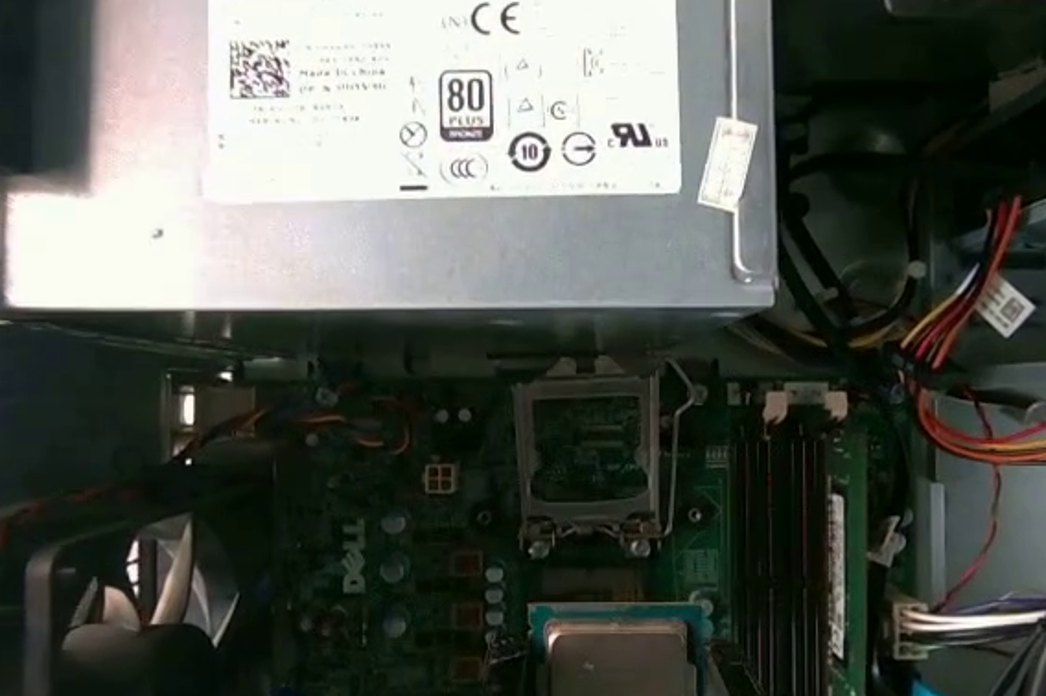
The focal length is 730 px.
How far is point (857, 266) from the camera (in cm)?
27.8
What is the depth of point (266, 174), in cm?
12.0
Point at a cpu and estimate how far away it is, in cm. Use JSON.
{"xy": [614, 695], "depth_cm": 15.2}
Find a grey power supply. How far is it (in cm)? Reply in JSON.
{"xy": [395, 111], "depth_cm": 12.0}
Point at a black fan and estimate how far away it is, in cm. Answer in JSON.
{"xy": [116, 647], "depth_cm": 15.3}
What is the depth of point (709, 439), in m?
0.26
